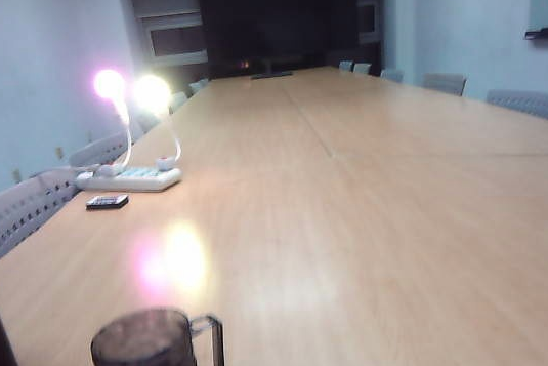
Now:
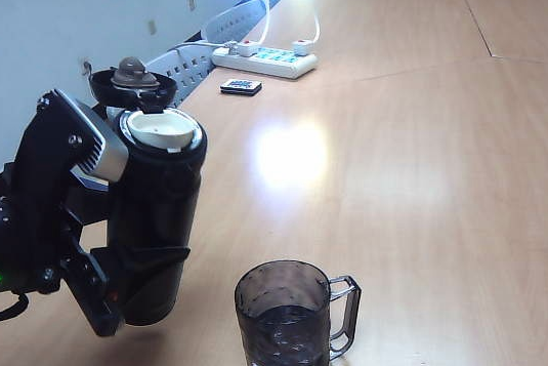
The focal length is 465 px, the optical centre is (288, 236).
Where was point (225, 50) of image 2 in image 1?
[90, 174]
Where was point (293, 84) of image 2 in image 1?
[160, 195]
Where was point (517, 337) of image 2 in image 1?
[374, 352]
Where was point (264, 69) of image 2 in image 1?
[130, 185]
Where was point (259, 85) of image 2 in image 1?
[126, 198]
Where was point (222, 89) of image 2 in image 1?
[88, 207]
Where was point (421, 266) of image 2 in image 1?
[287, 314]
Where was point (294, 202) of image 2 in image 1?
[164, 285]
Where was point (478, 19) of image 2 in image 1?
[318, 133]
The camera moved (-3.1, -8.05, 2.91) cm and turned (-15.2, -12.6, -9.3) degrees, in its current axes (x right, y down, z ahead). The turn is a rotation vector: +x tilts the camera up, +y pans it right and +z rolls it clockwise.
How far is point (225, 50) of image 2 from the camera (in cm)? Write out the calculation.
Match in image 1: (90, 174)
Lens distortion: small
With the camera's turn undone = (90, 174) rotated by (15.2, 12.6, 9.3) degrees = (214, 25)
Shift in y = 25 − 50 = -25 px
Pixels from centre = 25 − 236 = -211 px
Depth = (focal length × move down − pixels from centre × move ahead) ÷ shift = (465 × (-8.05) − (-211) × 2.91) ÷ (-25) = (-3743.25 − (-614.01)) ÷ (-25) = -3129.24 ÷ (-25) = 125.2 cm
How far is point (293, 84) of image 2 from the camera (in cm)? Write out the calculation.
Match in image 1: (160, 195)
Lens distortion: small
With the camera's turn undone = (160, 195) rotated by (15.2, 12.6, 9.3) degrees = (279, 55)
Shift in y = 55 − 84 = -29 px
Pixels from centre = 55 − 236 = -181 px
Depth = (focal length × move down − pixels from centre × move ahead) ÷ shift = (465 × (-8.05) − (-181) × 2.91) ÷ (-29) = (-3743.25 − (-526.71)) ÷ (-29) = -3216.54 ÷ (-29) = 110.9 cm
